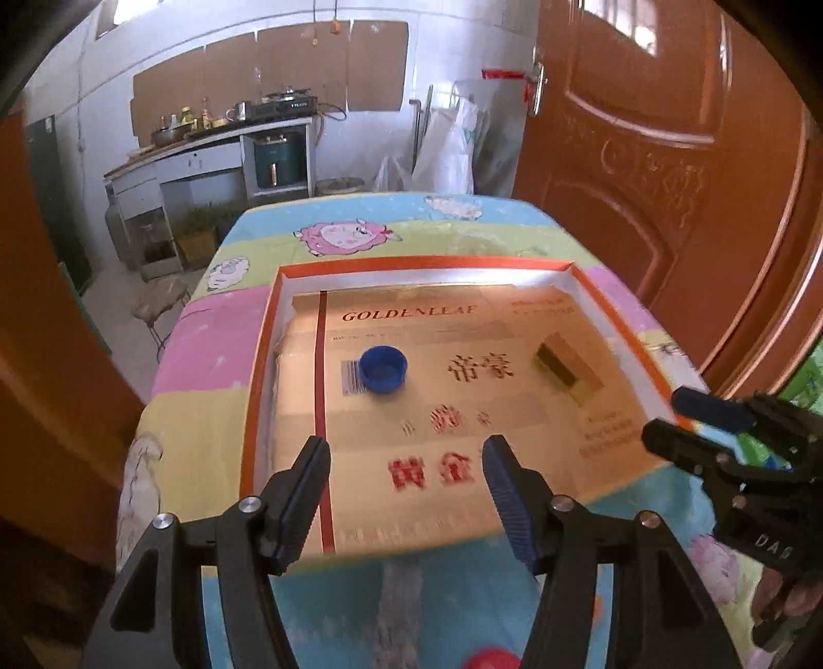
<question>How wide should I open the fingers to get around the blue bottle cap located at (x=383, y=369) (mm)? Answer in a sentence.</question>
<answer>For the blue bottle cap located at (x=383, y=369), the width is 32 mm.</answer>
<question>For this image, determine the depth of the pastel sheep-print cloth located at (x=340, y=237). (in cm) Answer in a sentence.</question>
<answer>Relative to the camera, the pastel sheep-print cloth located at (x=340, y=237) sits at a depth of 37.0 cm.</answer>
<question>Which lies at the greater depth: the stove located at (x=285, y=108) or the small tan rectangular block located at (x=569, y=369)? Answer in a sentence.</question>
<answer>Given the stove located at (x=285, y=108) and the small tan rectangular block located at (x=569, y=369), the farther one from the lens is the stove.</answer>
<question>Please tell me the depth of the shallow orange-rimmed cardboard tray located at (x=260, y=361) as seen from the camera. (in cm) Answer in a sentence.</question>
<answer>From the lens, the shallow orange-rimmed cardboard tray located at (x=260, y=361) is about 18.8 cm away.</answer>
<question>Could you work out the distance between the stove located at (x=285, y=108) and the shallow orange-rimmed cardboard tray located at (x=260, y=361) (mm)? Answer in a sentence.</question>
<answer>The distance of the stove located at (x=285, y=108) from the shallow orange-rimmed cardboard tray located at (x=260, y=361) is about 1466 mm.</answer>
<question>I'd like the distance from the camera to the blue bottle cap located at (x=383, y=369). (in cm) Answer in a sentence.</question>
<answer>The blue bottle cap located at (x=383, y=369) sits 20.1 cm from the camera.</answer>
